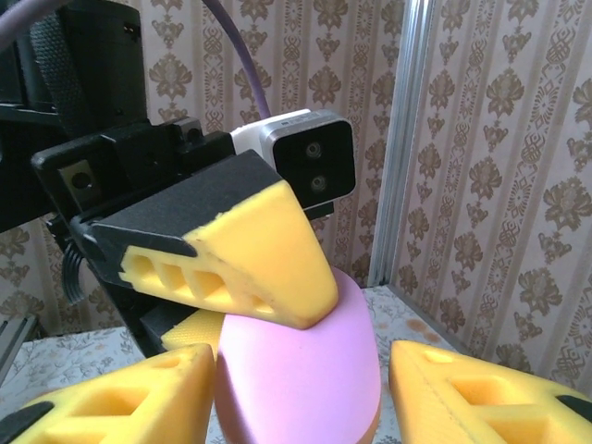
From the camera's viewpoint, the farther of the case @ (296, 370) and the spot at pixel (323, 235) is the spot at pixel (323, 235).
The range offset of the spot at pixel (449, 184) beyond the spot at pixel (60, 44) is 528 mm.
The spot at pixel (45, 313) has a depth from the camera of 665 mm.
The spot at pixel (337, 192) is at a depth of 187 mm.
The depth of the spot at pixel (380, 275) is 888 mm.
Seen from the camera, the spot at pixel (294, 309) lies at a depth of 89 mm.
